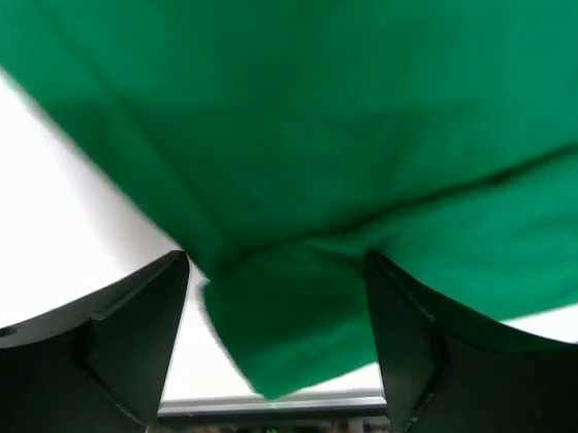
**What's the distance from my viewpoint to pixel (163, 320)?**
~12.0 centimeters

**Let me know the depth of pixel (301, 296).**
~14.0 centimeters

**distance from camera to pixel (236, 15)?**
~8.3 centimeters

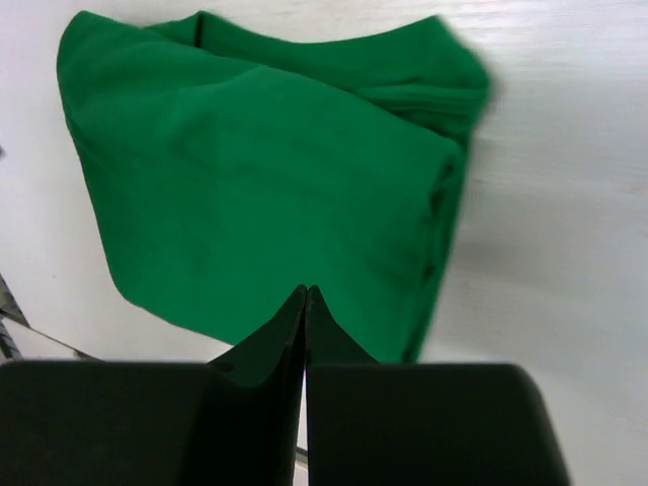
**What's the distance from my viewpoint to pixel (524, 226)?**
~19.3 centimeters

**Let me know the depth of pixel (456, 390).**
~3.2 centimeters

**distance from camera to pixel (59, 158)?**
~35.7 centimeters

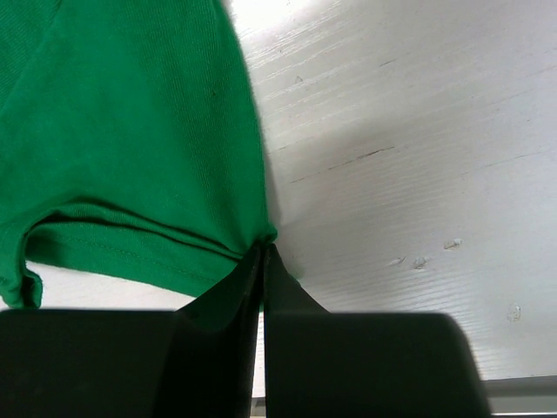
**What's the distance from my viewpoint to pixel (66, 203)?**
~14.0 centimeters

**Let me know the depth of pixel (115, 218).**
~14.2 centimeters

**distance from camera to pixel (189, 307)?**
~8.2 centimeters

